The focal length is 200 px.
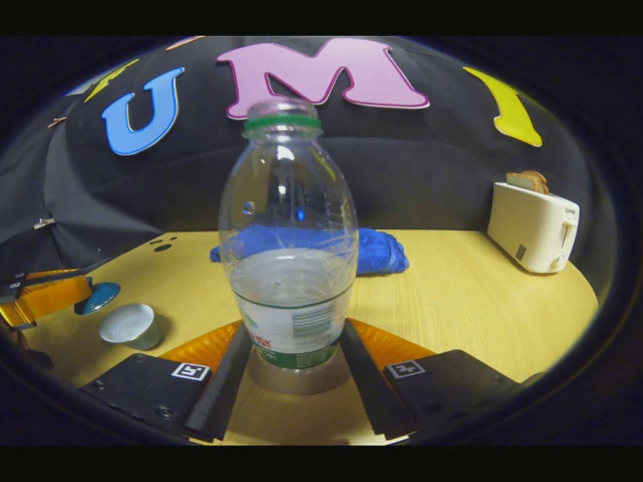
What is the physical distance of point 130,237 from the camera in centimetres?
45.6

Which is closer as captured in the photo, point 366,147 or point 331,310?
point 331,310

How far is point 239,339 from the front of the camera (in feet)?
0.338

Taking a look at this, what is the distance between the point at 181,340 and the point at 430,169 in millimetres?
613

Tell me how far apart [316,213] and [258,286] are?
0.147 feet

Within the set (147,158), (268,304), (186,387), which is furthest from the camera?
(147,158)

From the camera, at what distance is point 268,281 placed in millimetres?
86

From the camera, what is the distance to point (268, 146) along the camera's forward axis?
79 mm

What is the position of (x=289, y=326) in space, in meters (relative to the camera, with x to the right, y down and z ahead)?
(-0.015, 0.049, 0.093)

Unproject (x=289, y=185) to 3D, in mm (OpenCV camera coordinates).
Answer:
(-12, -26, 80)

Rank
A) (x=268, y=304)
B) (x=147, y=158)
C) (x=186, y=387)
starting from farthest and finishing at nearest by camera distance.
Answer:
(x=147, y=158), (x=268, y=304), (x=186, y=387)

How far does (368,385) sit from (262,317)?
6.7 centimetres

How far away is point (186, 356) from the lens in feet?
0.229

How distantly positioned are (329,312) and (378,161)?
421mm

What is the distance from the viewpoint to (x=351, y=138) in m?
0.384

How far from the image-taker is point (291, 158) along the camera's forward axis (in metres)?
0.080

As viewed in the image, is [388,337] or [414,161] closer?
[388,337]

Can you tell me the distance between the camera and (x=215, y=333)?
106 millimetres

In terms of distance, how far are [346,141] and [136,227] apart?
0.704 m

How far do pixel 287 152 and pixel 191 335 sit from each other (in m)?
0.230

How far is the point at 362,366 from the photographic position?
8.2cm

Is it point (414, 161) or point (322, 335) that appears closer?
point (322, 335)

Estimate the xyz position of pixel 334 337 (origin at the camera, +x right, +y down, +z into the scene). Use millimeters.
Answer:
(10, 68, 114)
